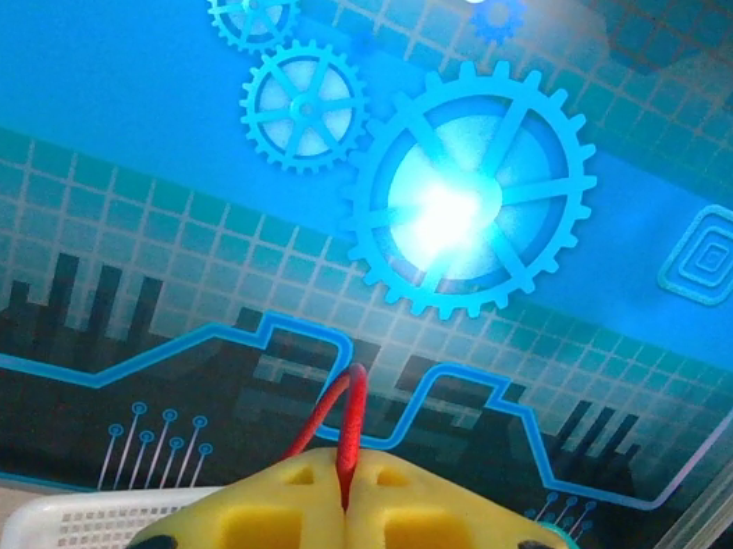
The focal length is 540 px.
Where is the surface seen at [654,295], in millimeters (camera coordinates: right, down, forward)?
(362, 27, 696)

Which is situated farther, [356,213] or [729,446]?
[729,446]

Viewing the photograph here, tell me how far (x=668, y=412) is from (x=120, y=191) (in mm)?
777

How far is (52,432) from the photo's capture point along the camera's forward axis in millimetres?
616

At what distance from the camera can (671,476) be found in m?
0.848

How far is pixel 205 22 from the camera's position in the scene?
47.5 cm

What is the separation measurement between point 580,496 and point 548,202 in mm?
490

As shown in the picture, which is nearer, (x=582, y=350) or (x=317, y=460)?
(x=317, y=460)

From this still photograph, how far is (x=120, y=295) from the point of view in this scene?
56.3 cm

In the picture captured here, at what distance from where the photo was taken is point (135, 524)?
1.777 feet

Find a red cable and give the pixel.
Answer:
(351, 417)

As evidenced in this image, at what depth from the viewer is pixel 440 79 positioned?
1.762 ft

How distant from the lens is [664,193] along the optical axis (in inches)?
25.11

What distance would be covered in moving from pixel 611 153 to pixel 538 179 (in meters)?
0.084

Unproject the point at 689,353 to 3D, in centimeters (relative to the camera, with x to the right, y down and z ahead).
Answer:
(43.6, 10.7, 74.8)

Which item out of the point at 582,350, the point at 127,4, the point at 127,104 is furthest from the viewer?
the point at 582,350

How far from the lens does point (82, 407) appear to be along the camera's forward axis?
0.610 meters

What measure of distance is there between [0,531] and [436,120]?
63.1 cm
